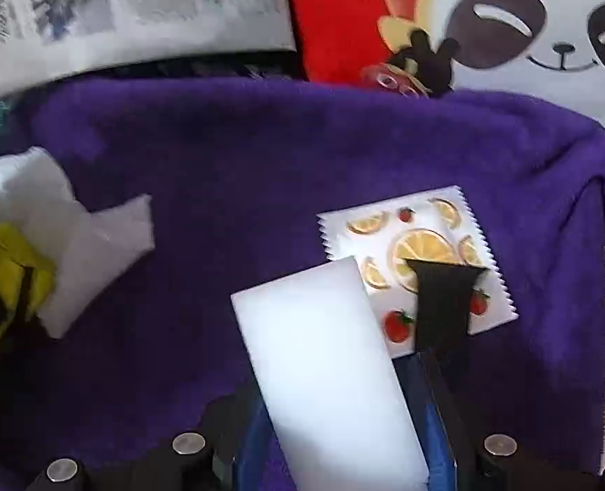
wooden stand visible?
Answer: no
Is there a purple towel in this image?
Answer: yes
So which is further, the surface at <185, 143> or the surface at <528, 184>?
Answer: the surface at <185, 143>
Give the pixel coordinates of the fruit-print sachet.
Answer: <407, 244>
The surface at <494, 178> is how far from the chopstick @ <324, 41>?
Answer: I don't see any chopstick in this image.
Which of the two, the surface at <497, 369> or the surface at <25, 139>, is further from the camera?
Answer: the surface at <25, 139>
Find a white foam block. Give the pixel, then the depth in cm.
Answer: <336, 407>, 8.2 cm
